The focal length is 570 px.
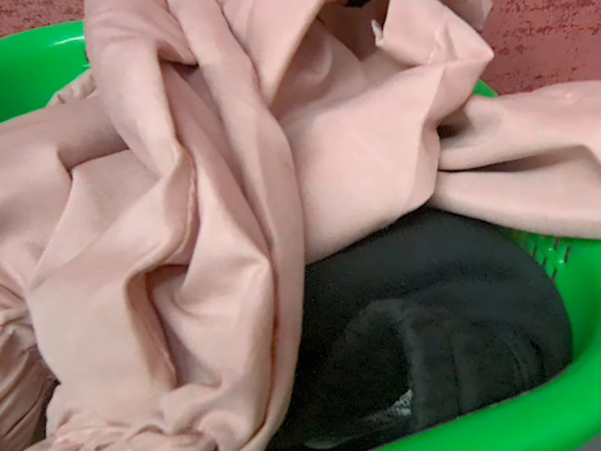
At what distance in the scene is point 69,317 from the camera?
0.457ft

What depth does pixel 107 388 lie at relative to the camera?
135mm

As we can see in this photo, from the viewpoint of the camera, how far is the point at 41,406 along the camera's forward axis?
0.178 meters

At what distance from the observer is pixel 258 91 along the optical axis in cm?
18.5

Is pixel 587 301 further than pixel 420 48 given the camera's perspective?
No

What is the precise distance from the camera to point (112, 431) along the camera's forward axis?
13.4cm

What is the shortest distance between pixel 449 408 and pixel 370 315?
0.034m

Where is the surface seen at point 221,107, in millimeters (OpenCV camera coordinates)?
(-21, -33, 176)

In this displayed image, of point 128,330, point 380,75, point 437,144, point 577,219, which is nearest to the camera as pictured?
point 128,330

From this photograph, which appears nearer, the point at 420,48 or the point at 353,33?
the point at 420,48

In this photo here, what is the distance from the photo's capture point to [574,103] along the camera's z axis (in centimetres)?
18.0

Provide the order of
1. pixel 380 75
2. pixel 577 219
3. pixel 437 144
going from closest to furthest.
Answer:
pixel 577 219, pixel 437 144, pixel 380 75

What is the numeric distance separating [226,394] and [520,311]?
0.095 m

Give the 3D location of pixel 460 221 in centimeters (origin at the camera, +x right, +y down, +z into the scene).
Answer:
(5.5, -0.1, 18.7)

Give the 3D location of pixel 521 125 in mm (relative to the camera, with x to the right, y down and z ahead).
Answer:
(74, -31, 179)

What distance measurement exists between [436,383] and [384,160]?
6.8 cm

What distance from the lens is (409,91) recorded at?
0.186 metres

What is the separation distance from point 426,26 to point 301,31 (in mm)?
43

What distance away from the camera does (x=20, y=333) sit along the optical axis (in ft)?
0.579

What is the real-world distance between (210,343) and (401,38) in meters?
0.119

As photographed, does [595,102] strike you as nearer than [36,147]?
Yes

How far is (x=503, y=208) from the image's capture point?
0.178 metres

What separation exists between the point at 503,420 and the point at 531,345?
0.048 m
